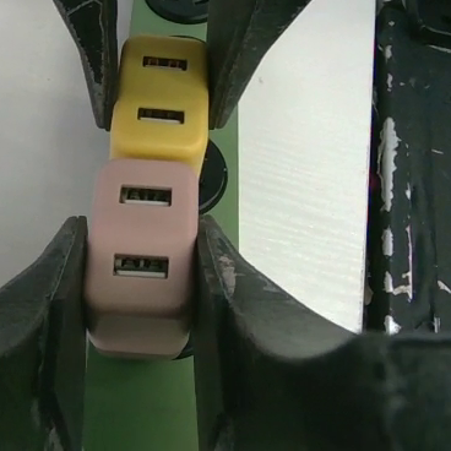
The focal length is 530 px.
If the photo is cropped starting at the upper edge, would the yellow plug located at (161, 114) be removed before the pink USB plug located at (142, 233)?
Answer: yes
The pink USB plug located at (142, 233) would fall on which page of a book spread, left or right, if the image is printed as-is?
Answer: left
If your eyes travel down the frame, which of the yellow plug located at (161, 114) or the pink USB plug located at (142, 233) is the final one they meet?
Answer: the pink USB plug
To get the pink USB plug located at (142, 233) out of the picture by the shortest sideways route, do I slide it left or right?
Answer: left
